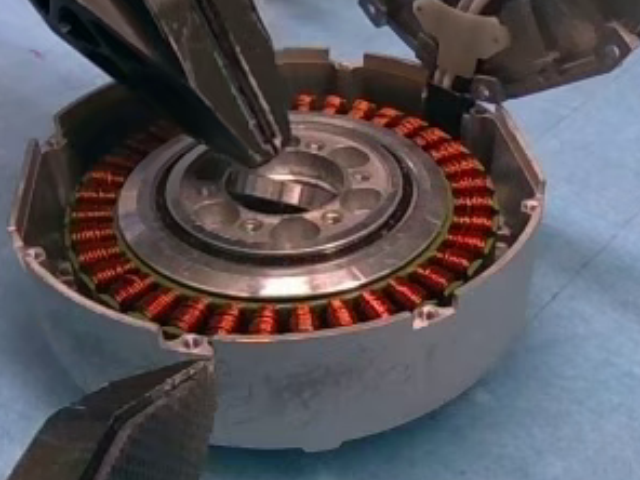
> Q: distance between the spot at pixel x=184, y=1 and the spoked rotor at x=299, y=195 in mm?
Approx. 40 mm
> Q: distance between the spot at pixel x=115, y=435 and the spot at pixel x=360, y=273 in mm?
Approx. 73 mm
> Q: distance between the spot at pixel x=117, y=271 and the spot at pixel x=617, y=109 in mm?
Approx. 154 mm
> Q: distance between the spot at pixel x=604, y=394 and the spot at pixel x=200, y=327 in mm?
Approx. 78 mm
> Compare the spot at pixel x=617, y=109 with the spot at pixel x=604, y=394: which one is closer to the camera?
The spot at pixel x=604, y=394
